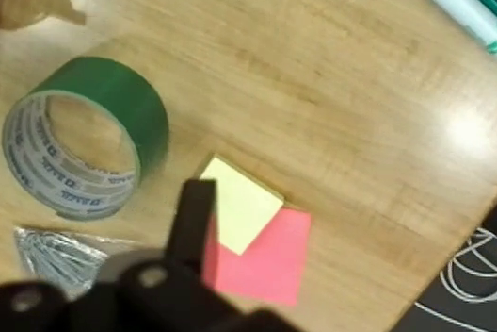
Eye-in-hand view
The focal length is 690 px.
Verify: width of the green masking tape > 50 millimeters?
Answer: Yes.
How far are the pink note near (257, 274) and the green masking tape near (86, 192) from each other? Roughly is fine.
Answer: About 123 millimeters.
